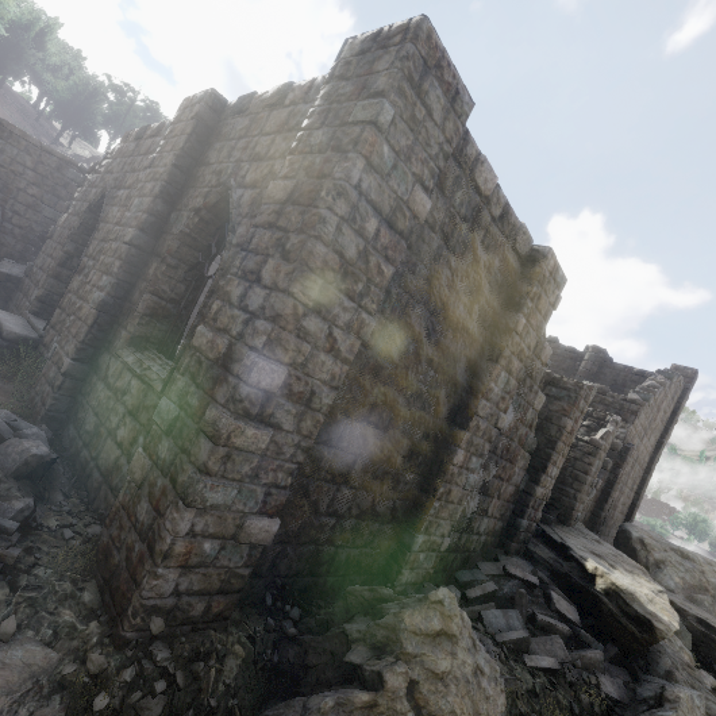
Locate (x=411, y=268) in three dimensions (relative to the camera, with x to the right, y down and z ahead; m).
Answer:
(0.72, -1.24, 5.98)

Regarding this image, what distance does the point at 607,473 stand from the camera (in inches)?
756

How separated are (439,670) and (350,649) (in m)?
1.00

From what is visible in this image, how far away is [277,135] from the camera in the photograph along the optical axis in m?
6.41

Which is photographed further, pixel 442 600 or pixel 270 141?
pixel 270 141

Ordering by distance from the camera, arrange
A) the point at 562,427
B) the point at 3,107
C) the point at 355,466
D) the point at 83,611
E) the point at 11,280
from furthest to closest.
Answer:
the point at 3,107, the point at 11,280, the point at 562,427, the point at 355,466, the point at 83,611

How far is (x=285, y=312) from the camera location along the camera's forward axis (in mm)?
4379

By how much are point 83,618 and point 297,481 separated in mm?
2611

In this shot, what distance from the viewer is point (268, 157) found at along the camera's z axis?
20.9ft

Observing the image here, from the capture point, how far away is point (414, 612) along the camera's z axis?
4917 millimetres

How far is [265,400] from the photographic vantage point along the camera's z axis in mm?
4505

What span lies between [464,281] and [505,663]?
6.82m

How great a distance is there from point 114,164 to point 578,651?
16319 mm

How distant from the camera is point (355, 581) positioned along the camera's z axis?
24.0ft

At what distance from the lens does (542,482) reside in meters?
12.0

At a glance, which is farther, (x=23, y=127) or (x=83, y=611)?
(x=23, y=127)

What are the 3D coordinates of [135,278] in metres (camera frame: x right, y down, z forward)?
(-4.17, -1.49, 7.87)

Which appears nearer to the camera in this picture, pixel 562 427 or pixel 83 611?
pixel 83 611

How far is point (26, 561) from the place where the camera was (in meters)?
4.47

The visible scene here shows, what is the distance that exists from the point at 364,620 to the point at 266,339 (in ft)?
11.7

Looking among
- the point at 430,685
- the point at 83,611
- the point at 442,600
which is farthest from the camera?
the point at 442,600

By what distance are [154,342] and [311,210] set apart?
14.2 ft

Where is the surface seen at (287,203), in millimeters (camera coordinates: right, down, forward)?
(-825, -1793, 4931)
